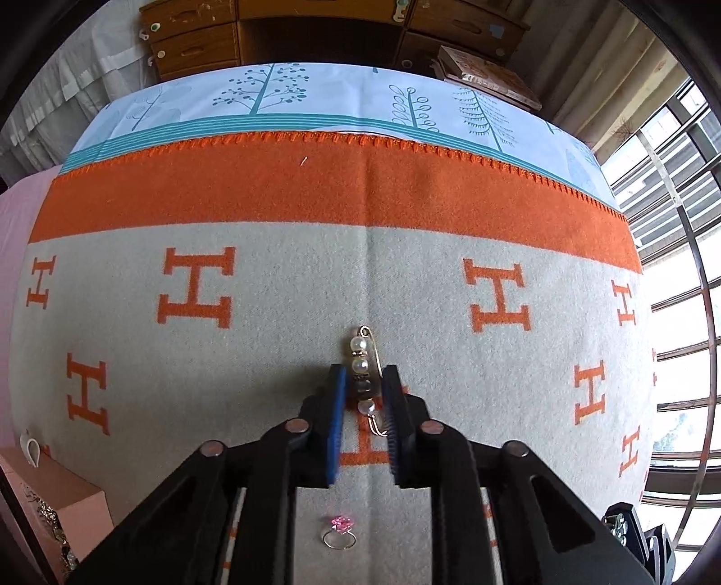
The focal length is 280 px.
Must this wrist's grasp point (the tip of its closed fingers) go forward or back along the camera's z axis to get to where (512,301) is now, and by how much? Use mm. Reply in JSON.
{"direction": "forward", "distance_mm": 22}

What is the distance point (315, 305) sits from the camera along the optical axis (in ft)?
0.443

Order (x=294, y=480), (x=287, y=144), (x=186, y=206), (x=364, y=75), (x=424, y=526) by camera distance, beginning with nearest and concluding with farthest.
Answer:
(x=294, y=480), (x=424, y=526), (x=186, y=206), (x=287, y=144), (x=364, y=75)

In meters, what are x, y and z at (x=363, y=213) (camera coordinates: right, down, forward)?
(0.003, -0.052, 0.152)

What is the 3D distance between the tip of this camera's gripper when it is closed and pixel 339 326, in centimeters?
2.7

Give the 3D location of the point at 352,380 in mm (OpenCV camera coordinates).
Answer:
(-3, 36, 129)

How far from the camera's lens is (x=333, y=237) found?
0.146 metres

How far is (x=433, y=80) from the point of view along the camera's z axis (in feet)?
0.696

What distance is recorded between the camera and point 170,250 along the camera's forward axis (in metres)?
0.131

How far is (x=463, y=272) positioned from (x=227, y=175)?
156mm

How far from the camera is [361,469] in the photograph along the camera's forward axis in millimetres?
118

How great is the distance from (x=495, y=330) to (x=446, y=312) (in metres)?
0.034

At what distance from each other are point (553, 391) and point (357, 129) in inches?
8.91

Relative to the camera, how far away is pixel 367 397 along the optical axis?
0.418ft

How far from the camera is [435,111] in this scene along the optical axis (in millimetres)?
194

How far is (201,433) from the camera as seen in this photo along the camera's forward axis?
111 mm

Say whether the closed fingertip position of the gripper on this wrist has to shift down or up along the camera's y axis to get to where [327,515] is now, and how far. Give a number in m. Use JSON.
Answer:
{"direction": "down", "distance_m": 0.071}

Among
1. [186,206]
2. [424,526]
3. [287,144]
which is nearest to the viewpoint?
[424,526]

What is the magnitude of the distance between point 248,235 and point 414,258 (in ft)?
0.302

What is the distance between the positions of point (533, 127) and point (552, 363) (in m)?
0.264

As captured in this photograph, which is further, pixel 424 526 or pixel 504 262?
pixel 504 262

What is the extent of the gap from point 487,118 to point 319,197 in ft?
0.656

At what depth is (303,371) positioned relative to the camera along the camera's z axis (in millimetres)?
127

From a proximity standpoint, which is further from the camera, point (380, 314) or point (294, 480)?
point (380, 314)

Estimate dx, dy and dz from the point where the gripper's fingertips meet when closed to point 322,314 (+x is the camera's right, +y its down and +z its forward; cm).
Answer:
(-1.7, -3.0, 0.4)

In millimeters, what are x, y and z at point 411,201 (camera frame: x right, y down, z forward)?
(32, -63, 159)

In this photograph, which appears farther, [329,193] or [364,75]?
[364,75]
